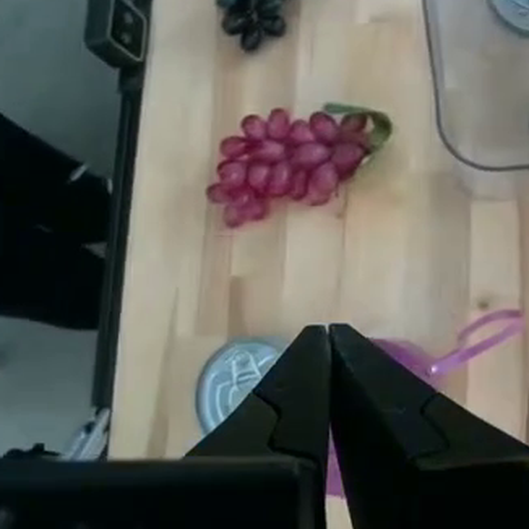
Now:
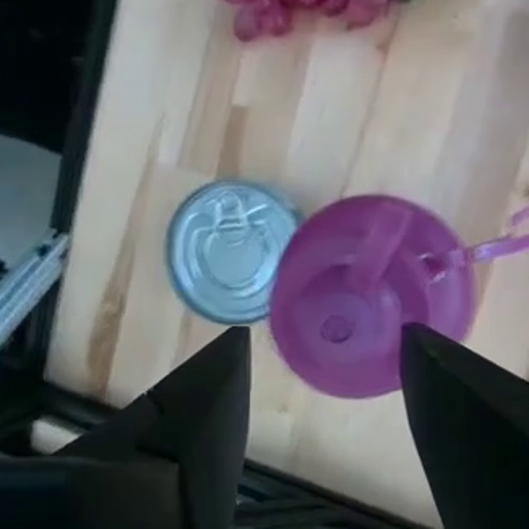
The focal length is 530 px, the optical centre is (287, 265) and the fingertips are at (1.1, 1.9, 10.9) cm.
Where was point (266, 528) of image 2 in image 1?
out of view
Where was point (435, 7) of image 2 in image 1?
[373, 180]
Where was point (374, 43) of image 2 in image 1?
[333, 213]
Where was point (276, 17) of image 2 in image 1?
[255, 207]
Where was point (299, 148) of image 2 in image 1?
[291, 302]
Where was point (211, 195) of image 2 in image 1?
[226, 355]
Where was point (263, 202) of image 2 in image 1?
[269, 353]
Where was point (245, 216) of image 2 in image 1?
[257, 368]
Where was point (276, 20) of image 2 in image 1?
[255, 209]
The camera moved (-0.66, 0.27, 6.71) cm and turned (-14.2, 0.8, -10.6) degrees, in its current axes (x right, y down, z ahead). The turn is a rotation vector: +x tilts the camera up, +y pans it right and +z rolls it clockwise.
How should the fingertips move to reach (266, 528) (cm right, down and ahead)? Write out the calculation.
Same point in image 1: out of view, so can't triangulate
Depth ≈ 28.3 cm
Right of the camera ≈ -1.1 cm
Down from the camera ≈ 14.2 cm
From the fingertips = (right, down, depth) − fingertips = (-1.1, 14.2, 28.3) − (1.1, 1.9, 10.9) = (-2.2, 12.3, 17.4) cm
Between the fingers? no
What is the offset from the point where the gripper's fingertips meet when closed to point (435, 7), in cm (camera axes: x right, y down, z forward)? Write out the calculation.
Same point in image 1: (373, 180)
Lens distortion: too large to triangulate
Depth ≈ 29.9 cm
Right of the camera ≈ 8.5 cm
Down from the camera ≈ -14.7 cm
From the fingertips = (right, down, depth) − fingertips = (8.5, -14.7, 29.9) − (1.1, 1.9, 10.9) = (7.4, -16.6, 19.0) cm
Between the fingers? no
